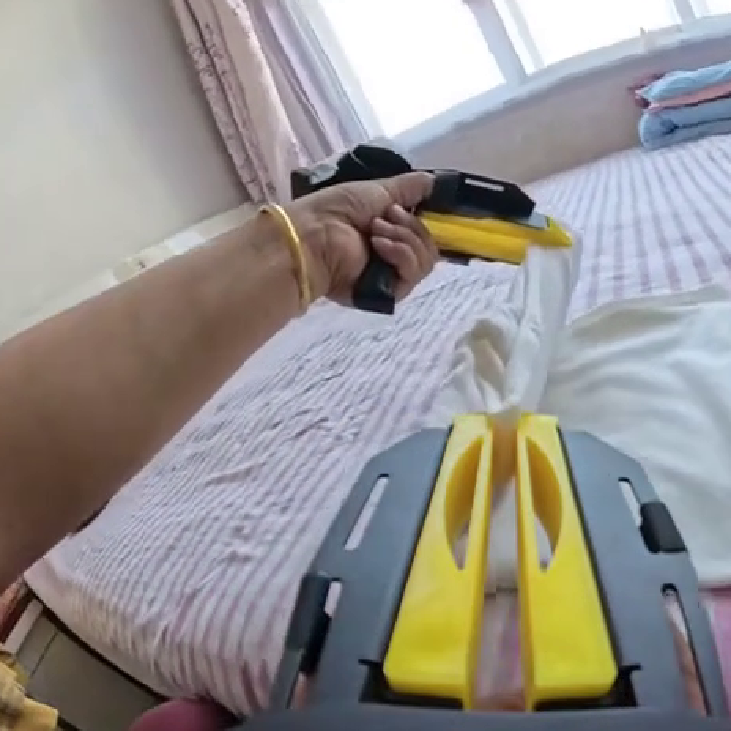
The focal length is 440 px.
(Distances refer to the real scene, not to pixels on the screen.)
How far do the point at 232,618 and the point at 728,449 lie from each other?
1.711 ft

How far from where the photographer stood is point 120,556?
0.833m

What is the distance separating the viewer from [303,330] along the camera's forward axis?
1702 mm

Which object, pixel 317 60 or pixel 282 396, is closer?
pixel 282 396

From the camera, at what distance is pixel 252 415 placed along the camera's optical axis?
3.664ft

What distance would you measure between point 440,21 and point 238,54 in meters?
1.280

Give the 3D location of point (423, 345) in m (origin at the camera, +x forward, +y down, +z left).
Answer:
(0.842, -0.039, -0.108)

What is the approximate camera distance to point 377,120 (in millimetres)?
2937

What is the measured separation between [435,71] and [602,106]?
3.798ft

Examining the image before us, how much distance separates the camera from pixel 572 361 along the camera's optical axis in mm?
475

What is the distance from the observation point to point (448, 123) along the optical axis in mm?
2462

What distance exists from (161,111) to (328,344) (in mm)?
2426

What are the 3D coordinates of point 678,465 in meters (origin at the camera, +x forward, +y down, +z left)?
(0.261, 0.071, -0.226)

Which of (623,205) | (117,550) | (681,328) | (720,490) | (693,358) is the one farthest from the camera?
(623,205)

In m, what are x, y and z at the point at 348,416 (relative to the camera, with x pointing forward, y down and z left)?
(0.759, 0.085, 0.029)

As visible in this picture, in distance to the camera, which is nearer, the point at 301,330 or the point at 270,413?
the point at 270,413

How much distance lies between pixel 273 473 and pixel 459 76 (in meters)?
2.787

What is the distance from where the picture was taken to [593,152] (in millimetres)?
2055

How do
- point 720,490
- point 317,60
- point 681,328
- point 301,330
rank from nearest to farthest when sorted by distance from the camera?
point 720,490 → point 681,328 → point 301,330 → point 317,60

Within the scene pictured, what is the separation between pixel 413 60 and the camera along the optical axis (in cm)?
261.0

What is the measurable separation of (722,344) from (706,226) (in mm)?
468

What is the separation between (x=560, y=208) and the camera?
1302 mm

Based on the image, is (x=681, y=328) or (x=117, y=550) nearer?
(x=681, y=328)
